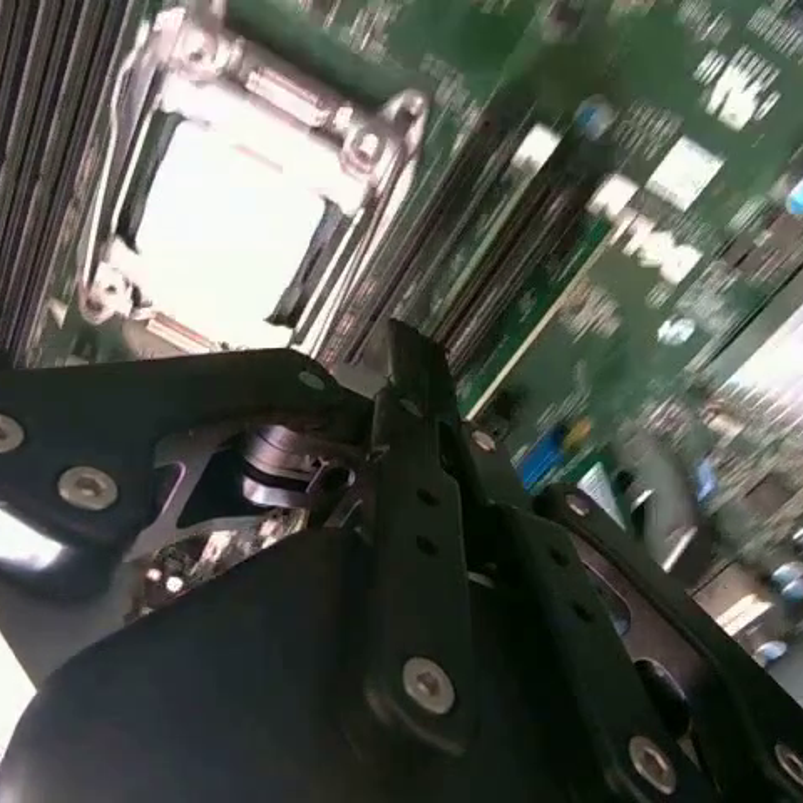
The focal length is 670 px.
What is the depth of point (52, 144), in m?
0.178
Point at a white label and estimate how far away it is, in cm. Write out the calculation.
Location: (688, 168)
Endpoints: (665, 159), (704, 188)
Span in pixels = √((704 − 665)² + (188 − 159)²) = 49 px
Actual span ≈ 1.2 cm
Depth = focal length × actual span ÷ span in pixels = 670 × 1.2 ÷ 49 = 16.4 cm
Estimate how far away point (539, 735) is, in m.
0.072
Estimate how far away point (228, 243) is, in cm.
18.0
